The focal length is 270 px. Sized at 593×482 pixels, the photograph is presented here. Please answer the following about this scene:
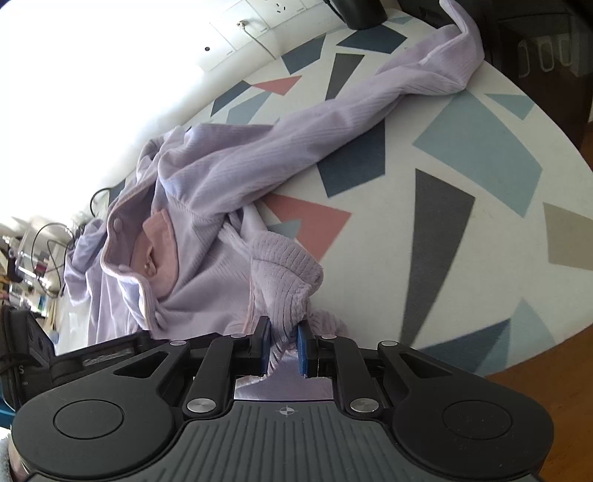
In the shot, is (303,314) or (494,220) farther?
(494,220)

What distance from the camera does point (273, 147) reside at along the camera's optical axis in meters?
0.268

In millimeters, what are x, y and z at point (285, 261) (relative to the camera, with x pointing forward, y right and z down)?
(142, 2, 5)

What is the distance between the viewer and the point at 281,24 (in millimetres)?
420

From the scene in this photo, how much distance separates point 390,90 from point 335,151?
8.9 centimetres

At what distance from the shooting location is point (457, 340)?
14.9cm

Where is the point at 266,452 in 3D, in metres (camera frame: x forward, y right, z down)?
(0.042, -0.003, 0.037)

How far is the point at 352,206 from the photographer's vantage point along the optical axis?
0.238m

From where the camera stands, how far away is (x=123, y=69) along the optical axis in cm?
45.0

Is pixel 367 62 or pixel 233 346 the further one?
pixel 367 62

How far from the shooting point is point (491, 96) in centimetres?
19.0

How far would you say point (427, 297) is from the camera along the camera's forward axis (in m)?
0.173

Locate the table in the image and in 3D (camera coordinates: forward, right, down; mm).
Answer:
(482, 208), at (170, 151, -33)

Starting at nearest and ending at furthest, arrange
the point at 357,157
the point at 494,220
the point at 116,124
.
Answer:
1. the point at 494,220
2. the point at 357,157
3. the point at 116,124

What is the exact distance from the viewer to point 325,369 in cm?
8.9

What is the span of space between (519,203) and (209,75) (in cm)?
60.7

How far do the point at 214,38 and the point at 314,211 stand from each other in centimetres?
46.7

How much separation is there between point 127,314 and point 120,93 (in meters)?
0.509
